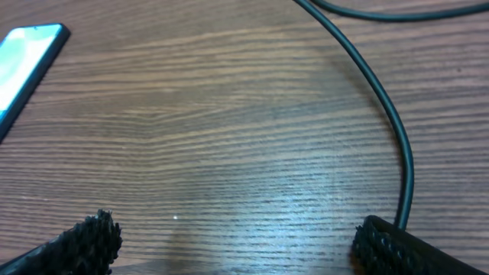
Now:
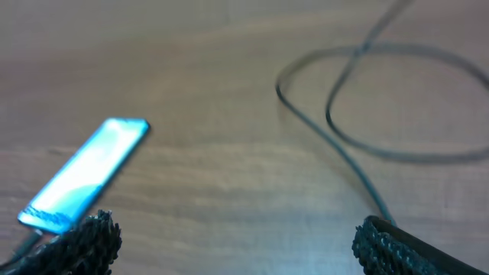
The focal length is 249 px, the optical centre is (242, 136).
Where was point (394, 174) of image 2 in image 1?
[391, 44]
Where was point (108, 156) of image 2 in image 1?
[14, 75]
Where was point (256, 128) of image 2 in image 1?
[206, 12]
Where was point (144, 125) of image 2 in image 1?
[60, 30]
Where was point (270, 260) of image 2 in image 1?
[229, 173]
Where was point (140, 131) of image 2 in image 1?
[54, 38]
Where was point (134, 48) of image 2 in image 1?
out of view
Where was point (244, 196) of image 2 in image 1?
[193, 99]
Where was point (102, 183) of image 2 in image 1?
[10, 109]
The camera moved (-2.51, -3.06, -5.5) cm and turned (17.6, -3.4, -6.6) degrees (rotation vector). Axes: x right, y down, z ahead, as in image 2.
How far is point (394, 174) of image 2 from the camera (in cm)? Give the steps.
Match in image 1: (391, 44)
Lens distortion: small
Without the rotation = (391, 44) rotated by (-17.6, 3.4, 6.6) degrees = (408, 140)
Parallax in y = 140 - 174 = -34 px
Pixels from centre = 140 - 136 = 4 px
Depth = (focal length · move down - pixels from centre · move ahead) / parallax = (249 · (-3.06) - 4 · (-5.5)) / (-34) = (-761.94 - (-22)) / (-34) = -739.94 / (-34) = 21.8 cm
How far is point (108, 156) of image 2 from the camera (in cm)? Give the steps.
Match in image 1: (14, 75)
Lens distortion: small
Without the rotation = (14, 75) rotated by (-17.6, 3.4, 6.6) degrees = (51, 131)
Parallax in x = 51 - 108 = -57 px
Pixels from centre = 51 - 242 = -191 px
Depth = (focal length · move right - pixels from centre · move ahead) / parallax = (249 · (-2.51) - (-191) · (-5.5)) / (-57) = (-624.99 - 1050.5) / (-57) = -1675.49 / (-57) = 29.4 cm
